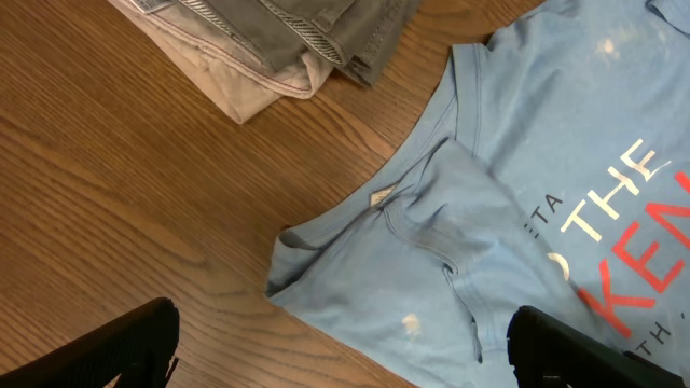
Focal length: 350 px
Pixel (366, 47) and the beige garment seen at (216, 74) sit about 0.111 m from each other.
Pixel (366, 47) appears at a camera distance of 0.214 m.
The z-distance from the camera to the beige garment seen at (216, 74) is 0.249 m.
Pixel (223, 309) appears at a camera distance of 0.281 m.
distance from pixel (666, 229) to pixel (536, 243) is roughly 0.110 m
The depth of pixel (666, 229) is 0.281 m.
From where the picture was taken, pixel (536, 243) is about 0.276 m away.
